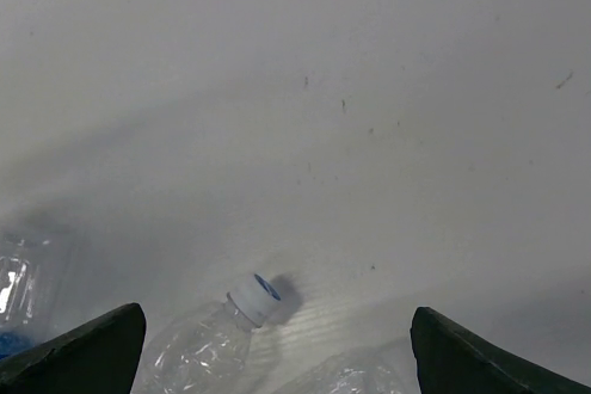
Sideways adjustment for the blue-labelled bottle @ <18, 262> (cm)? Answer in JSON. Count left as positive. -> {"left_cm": 23.4}
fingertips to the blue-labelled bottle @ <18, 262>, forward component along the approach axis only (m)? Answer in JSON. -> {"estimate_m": 0.174}
